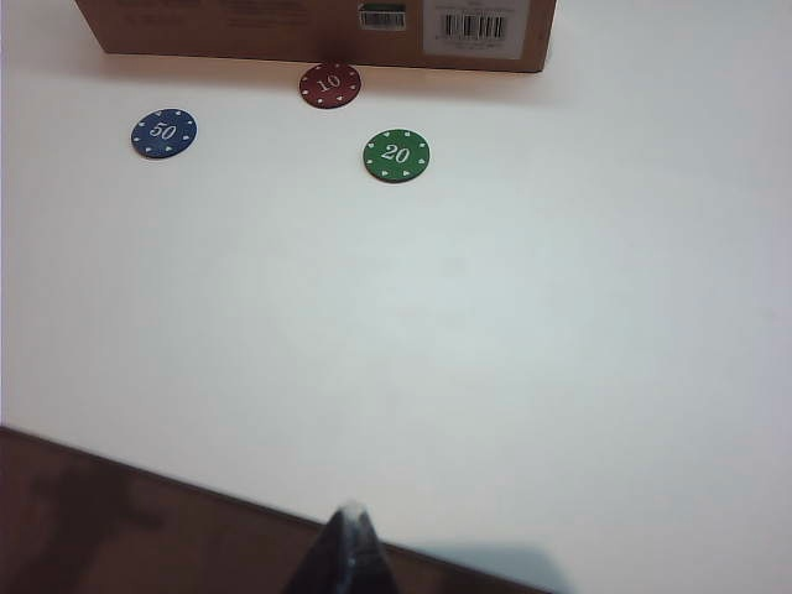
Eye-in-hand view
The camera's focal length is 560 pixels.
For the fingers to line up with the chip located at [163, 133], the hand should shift 14 cm left.
